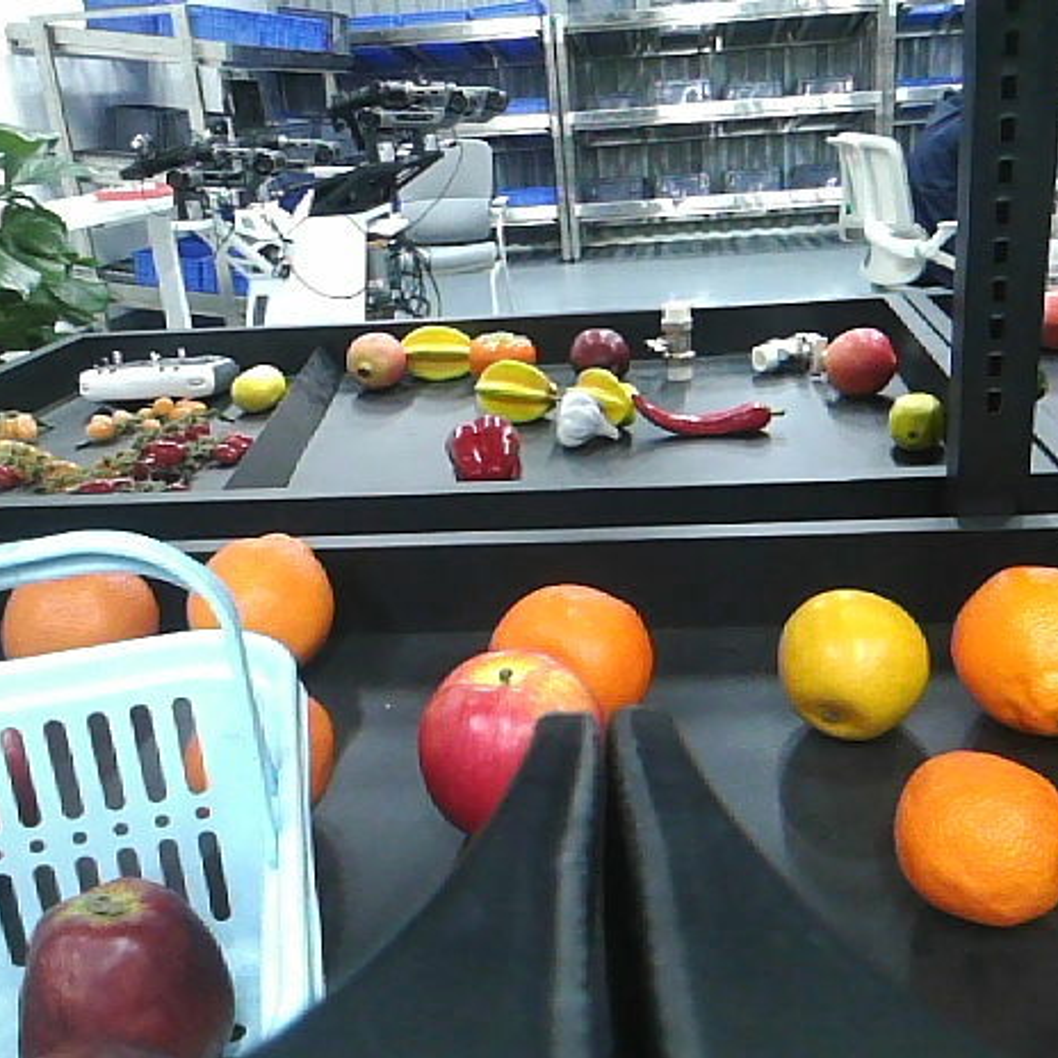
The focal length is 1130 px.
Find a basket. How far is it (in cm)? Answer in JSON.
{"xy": [3, 837], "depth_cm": 47.5}
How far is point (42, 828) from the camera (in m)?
0.479
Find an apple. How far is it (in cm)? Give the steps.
Position in the image: (475, 730)
Opposite edges: (424, 783), (564, 666)
Span in the image = sqrt((564 - 424)^2 + (783 - 666)^2) = 182 px
Actual span ≈ 9.1 cm
Distance = focal length * actual span / span in the image = 1130 * 9.1 / 182 = 56.5 cm
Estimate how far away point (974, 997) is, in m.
0.471
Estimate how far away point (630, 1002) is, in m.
0.090
